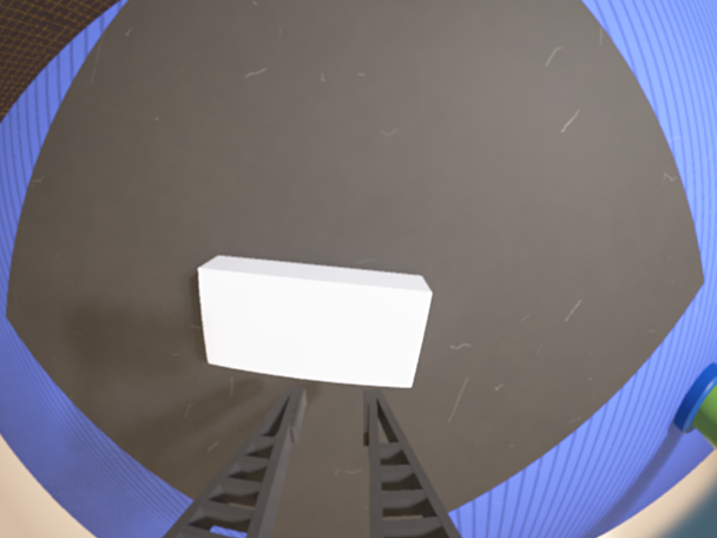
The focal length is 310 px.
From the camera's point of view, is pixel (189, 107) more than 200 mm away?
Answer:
no
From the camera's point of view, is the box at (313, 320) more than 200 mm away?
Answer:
no
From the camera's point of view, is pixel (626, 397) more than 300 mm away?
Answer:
no
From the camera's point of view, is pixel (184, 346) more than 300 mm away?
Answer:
no
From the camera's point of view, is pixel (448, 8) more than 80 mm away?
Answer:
yes
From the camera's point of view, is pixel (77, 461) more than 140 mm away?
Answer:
yes
